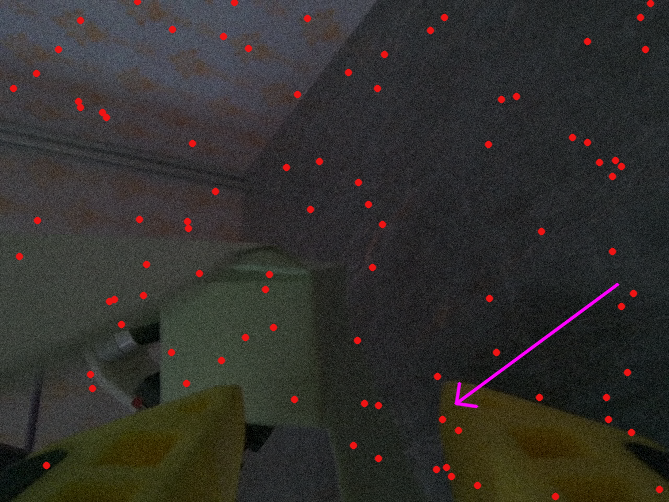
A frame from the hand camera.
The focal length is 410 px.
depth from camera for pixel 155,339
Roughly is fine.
approx. 23 cm
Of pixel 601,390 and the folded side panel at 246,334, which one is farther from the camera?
pixel 601,390
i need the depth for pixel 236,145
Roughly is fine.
approx. 74 cm
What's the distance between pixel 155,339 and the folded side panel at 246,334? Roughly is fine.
approx. 15 cm
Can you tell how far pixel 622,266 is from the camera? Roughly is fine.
approx. 19 cm
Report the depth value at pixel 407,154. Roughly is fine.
approx. 35 cm
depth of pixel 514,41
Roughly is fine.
approx. 27 cm
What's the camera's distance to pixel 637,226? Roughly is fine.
approx. 19 cm
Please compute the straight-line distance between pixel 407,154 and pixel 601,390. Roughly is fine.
approx. 23 cm
